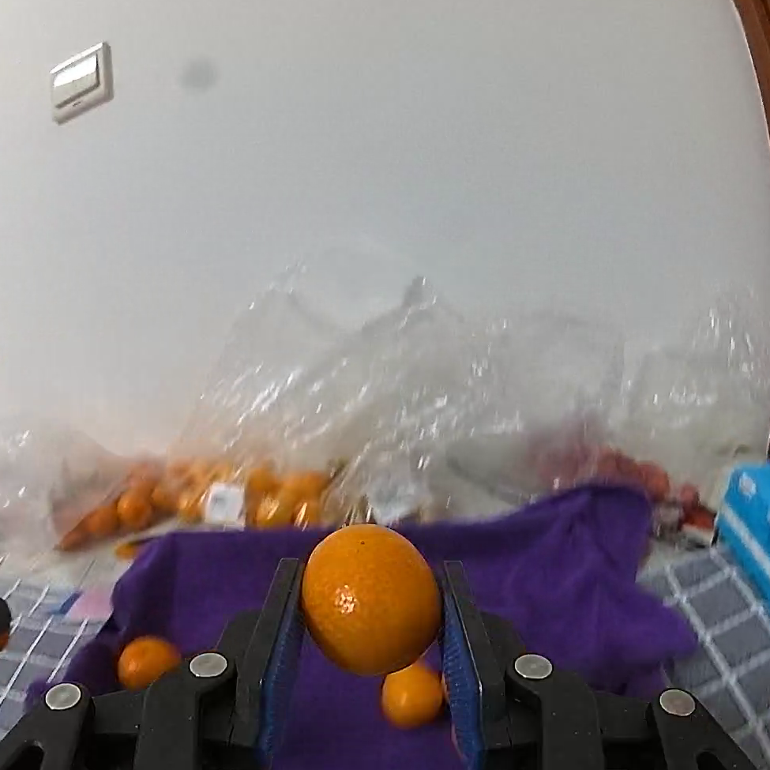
Is the breadth of the orange @ (368,591) smaller than 0.01 meters? (yes/no)
No

Camera-to-orange @ (368,591) range?
~0.097 meters

